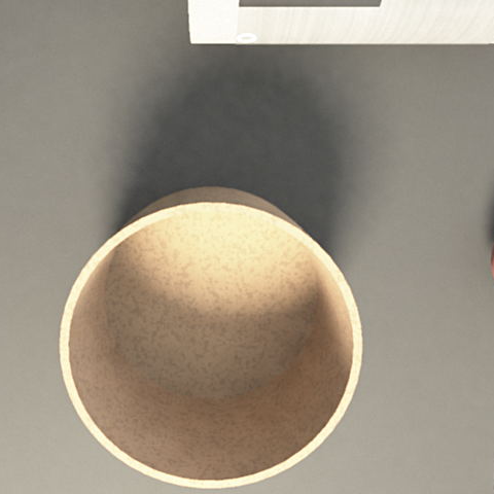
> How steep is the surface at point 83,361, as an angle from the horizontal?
~89°.
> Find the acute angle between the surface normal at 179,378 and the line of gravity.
~0°.
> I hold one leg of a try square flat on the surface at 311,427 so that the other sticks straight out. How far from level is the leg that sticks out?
~0°.
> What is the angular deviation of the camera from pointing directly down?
~12°.
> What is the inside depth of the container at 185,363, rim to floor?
~5.8 cm.
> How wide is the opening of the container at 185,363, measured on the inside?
~9.2 cm.
